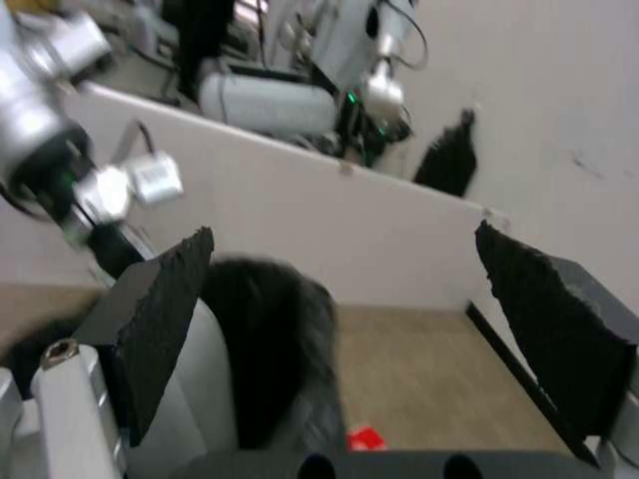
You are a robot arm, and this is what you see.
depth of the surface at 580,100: 4.2 ft.
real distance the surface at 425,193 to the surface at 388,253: 0.7 ft.
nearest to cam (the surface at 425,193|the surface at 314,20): The surface at 425,193.
